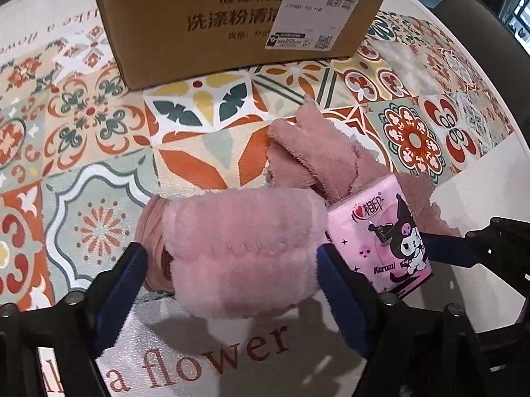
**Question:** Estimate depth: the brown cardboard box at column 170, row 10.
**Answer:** 13.5 centimeters.

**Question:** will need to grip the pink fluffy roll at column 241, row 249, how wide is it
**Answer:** 5.7 centimeters.

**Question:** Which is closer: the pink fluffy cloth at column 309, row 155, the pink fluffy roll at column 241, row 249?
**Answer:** The pink fluffy roll.

